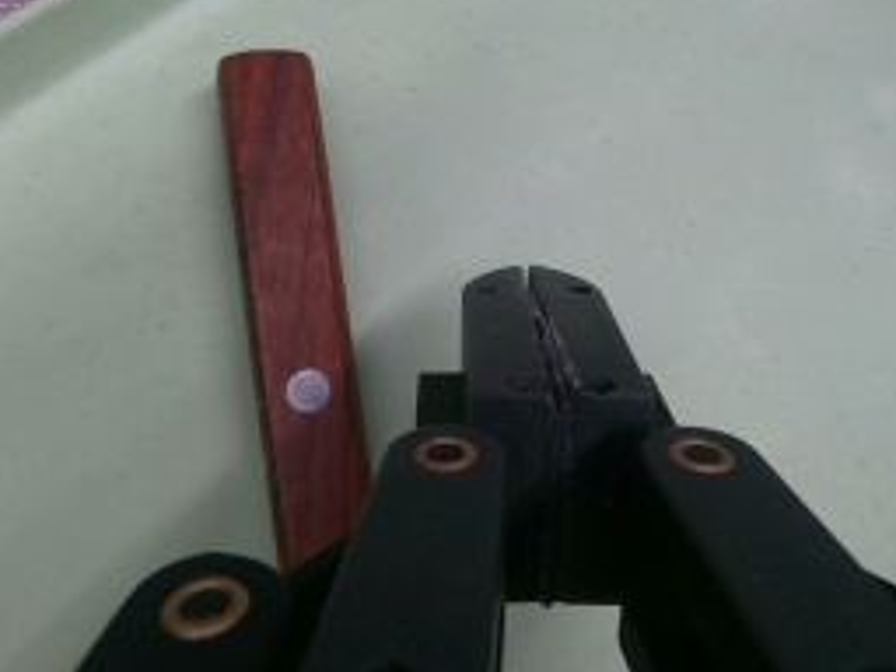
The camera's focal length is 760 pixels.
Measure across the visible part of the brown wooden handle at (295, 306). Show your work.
Actual size: about 1.4 cm
Endpoints: (249, 313), (343, 300)
Size in the image = sqrt((343 - 249)^2 + (313 - 300)^2) = 95 px
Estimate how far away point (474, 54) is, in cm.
15.4
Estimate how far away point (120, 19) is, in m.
0.140
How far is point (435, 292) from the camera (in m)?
0.130
